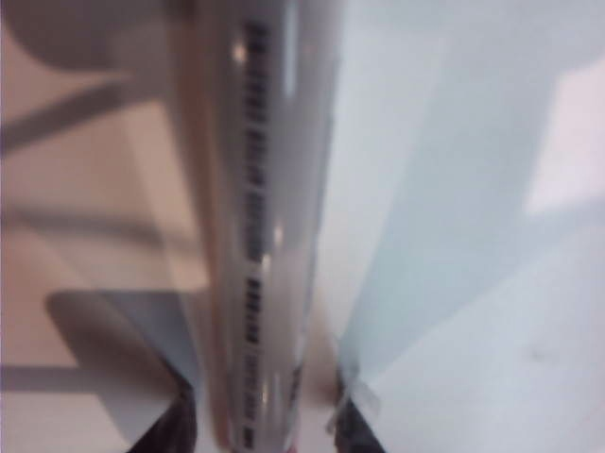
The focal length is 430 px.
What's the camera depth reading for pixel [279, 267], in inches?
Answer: 3 inches
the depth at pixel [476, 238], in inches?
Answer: 3 inches
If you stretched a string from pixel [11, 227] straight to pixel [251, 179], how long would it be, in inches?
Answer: 2 inches
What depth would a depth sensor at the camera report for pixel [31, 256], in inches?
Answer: 3 inches
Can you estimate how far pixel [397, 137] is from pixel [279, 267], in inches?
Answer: 1 inch
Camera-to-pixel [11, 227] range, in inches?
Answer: 3 inches
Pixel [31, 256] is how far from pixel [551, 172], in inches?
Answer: 3 inches
